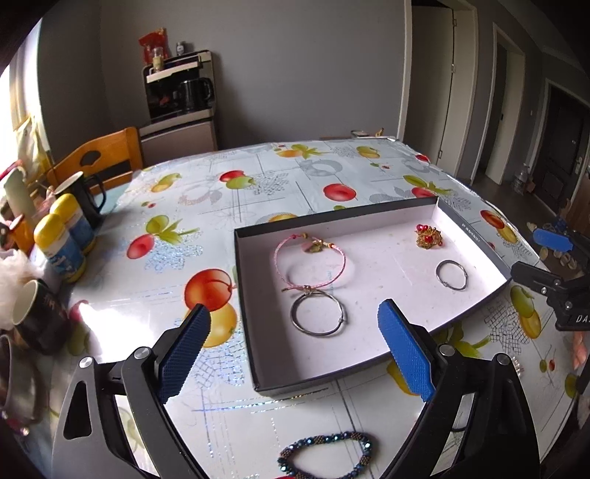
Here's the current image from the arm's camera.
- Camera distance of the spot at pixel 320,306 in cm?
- About 21.2 cm from the camera.
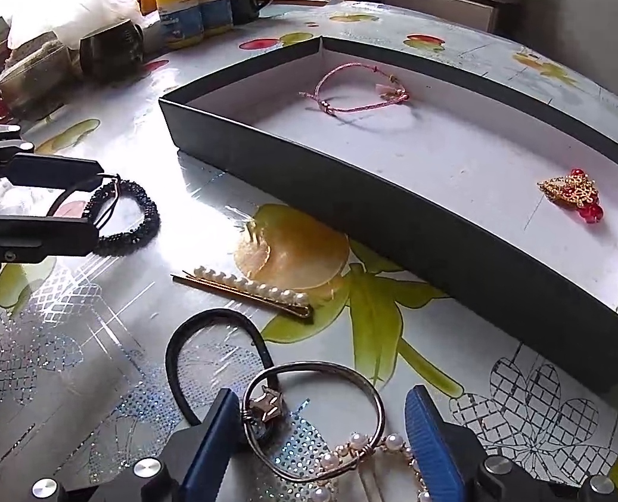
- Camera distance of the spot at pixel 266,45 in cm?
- About 42.6 cm from the camera.
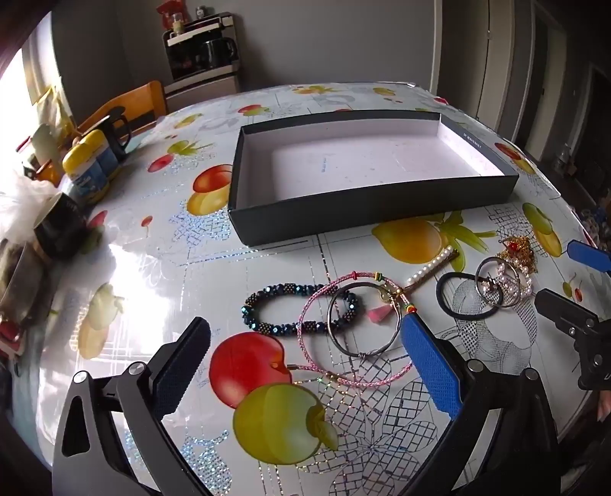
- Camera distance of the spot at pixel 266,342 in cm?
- About 13.9 cm from the camera.
